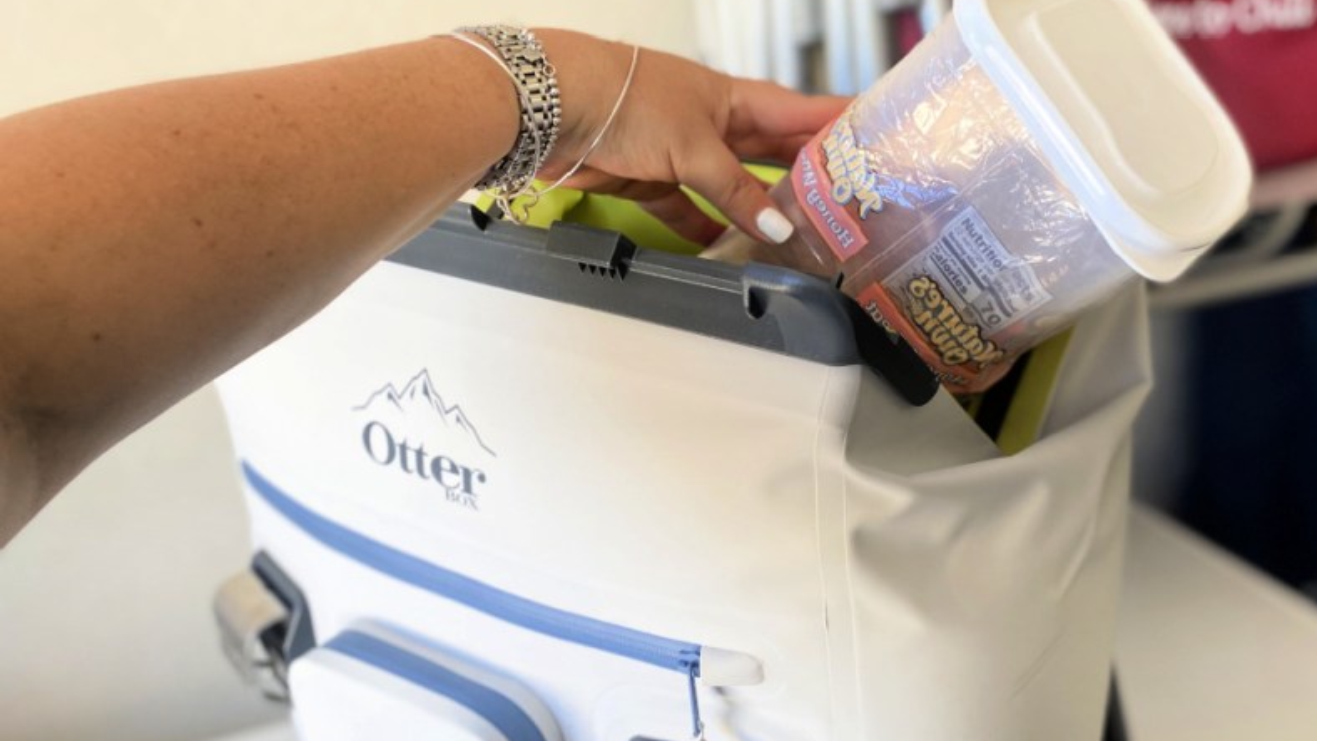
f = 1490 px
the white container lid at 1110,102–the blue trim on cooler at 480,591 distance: 30 centimetres
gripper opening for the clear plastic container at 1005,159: 11 centimetres
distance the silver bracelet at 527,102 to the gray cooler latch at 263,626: 30 centimetres
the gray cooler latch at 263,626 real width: 4 centimetres
